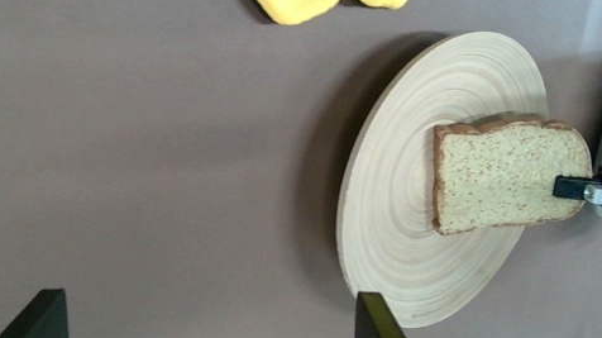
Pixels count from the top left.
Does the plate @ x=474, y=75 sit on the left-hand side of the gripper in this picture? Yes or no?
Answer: No
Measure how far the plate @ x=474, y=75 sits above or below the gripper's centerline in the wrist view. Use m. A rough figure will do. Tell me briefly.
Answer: Roughly 0.09 metres up.
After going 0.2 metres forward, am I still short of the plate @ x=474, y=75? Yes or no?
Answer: Yes
